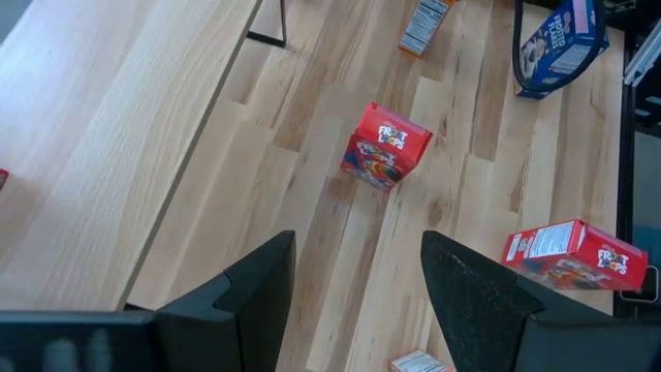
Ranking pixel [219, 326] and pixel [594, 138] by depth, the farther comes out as pixel [594, 138].
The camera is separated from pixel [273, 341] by 8.0 cm.
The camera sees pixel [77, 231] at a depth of 26.2 cm.
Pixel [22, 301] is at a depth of 24.6 cm.
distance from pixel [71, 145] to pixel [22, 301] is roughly 12.5 cm
